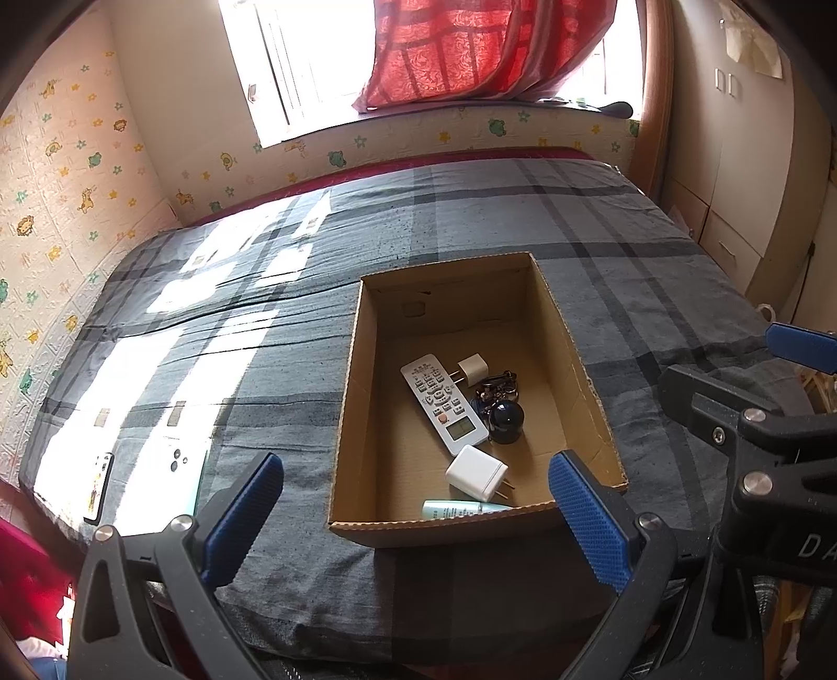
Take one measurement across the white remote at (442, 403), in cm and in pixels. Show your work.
Real size ≈ 4.7 cm
Edges: (426, 414), (461, 392)
Apparent size = √((461 - 426)² + (414 - 392)²) = 41 px
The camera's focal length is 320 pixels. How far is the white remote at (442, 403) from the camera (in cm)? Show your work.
Distance = focal length × real size / apparent size = 320 × 4.7 / 41 = 36.7 cm
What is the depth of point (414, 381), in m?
0.384
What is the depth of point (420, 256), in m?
0.595
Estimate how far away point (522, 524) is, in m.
0.221
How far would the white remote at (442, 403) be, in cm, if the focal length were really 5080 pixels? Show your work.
Distance = focal length × real size / apparent size = 5080 × 4.7 / 41 = 582.3 cm
